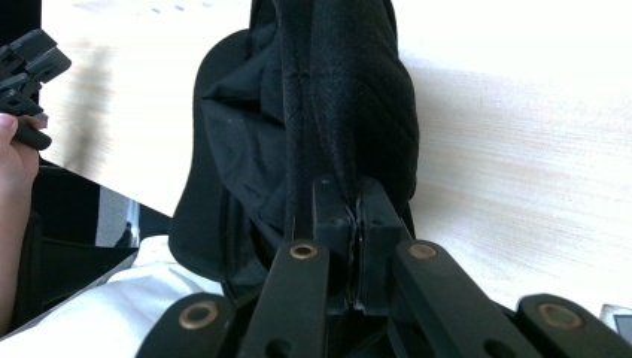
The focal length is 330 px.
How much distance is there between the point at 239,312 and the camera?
5.9 cm

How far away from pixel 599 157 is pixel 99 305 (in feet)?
1.64

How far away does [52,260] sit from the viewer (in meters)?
0.54

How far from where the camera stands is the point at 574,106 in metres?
0.20

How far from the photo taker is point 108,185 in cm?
46.1

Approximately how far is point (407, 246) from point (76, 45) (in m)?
0.59

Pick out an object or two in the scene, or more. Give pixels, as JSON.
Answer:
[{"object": "cap", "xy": [328, 112]}]

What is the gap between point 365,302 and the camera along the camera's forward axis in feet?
0.27

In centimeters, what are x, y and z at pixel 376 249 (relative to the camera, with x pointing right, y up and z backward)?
(1.5, -1.7, -7.9)

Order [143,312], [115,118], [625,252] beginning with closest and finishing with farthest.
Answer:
[625,252], [143,312], [115,118]

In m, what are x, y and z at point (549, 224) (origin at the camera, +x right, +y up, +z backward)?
(0.150, -0.029, -0.206)

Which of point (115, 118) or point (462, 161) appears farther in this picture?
point (115, 118)

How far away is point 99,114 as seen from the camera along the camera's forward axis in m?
0.46

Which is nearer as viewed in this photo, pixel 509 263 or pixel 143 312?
pixel 509 263

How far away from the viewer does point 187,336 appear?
5.2cm

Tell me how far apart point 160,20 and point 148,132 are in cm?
13.3

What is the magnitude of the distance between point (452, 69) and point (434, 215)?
4.15 inches

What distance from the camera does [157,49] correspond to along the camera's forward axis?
1.260 ft
